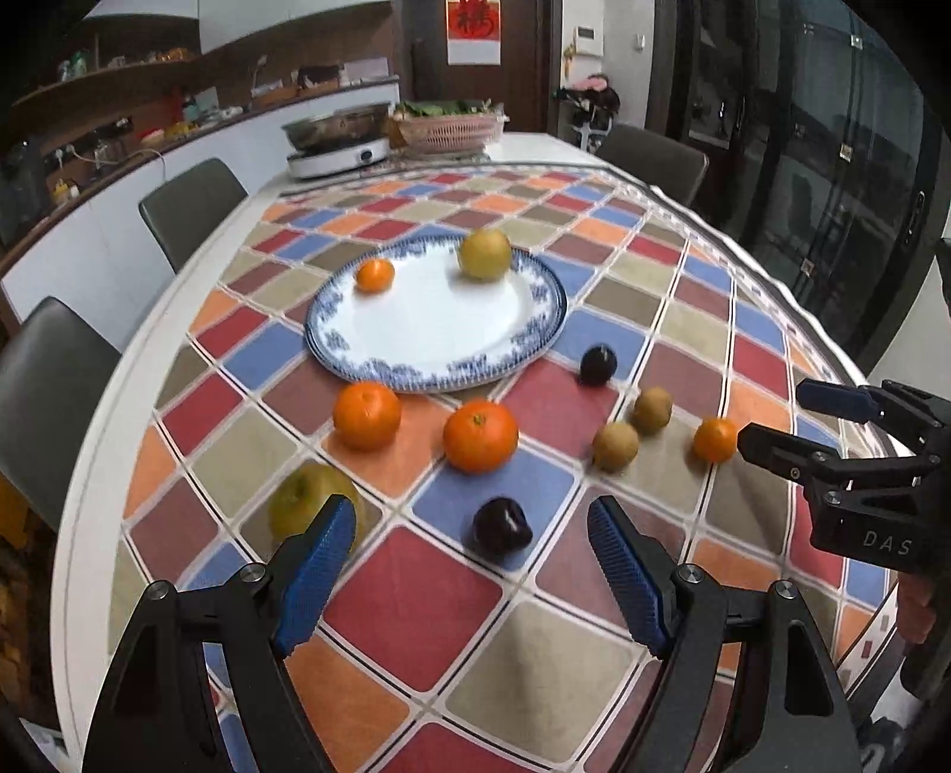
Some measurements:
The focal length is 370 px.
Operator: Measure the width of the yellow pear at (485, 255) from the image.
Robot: 4.7 cm wide.
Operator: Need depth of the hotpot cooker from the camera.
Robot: Its depth is about 60.0 cm.
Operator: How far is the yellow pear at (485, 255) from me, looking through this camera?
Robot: About 29.4 cm from the camera.
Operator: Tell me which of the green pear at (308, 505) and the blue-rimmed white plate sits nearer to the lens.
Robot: I'd say the green pear.
